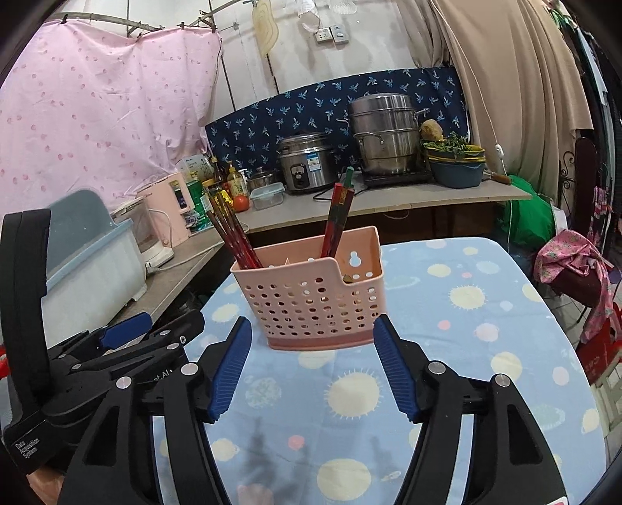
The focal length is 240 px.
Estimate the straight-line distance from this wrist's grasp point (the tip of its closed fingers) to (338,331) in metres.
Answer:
0.200

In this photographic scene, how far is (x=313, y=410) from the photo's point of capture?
25.0 cm

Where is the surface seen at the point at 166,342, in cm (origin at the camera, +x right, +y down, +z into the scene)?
(-7.4, 4.1, 10.1)

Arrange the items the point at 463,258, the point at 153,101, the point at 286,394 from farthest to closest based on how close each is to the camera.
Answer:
the point at 153,101
the point at 463,258
the point at 286,394

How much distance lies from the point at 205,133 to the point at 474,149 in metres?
1.384

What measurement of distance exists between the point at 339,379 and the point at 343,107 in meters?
1.214

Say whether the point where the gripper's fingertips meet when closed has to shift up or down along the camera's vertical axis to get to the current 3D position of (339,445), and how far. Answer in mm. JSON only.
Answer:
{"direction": "down", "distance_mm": 161}

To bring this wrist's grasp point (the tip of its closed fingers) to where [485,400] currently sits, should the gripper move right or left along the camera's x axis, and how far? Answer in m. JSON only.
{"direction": "right", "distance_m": 0.054}

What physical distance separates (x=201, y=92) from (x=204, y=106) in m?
0.095

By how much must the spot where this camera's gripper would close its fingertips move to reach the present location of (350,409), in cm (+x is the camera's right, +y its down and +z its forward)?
(4.3, 13.5, 11.0)

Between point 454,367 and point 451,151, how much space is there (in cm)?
70.6

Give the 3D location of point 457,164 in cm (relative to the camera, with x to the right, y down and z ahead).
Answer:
(49.4, -33.1, 66.6)

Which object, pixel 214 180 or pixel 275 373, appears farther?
pixel 214 180

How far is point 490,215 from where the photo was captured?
74.8cm

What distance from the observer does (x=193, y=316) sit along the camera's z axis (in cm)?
15.2

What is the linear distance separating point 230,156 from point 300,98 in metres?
0.534

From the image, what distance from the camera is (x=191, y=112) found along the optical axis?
98.7 centimetres

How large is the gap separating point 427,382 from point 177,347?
10.6 cm

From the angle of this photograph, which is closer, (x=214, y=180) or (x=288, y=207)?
(x=288, y=207)

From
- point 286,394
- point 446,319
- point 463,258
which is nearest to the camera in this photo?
point 286,394

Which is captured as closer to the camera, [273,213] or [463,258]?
[463,258]

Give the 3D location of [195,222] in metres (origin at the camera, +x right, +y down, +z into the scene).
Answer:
(-0.480, -0.159, 0.899)

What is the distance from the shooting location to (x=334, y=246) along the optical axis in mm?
255

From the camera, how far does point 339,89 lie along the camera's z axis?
0.992 metres

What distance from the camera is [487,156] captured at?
2.865 ft

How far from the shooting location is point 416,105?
97.4cm

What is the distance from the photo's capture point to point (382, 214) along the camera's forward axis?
0.806m
